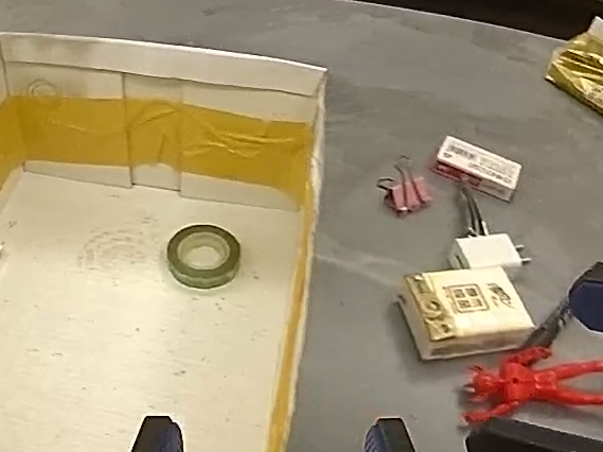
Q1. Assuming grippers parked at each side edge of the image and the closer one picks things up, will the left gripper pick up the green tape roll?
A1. yes

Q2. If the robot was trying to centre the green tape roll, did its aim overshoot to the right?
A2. yes

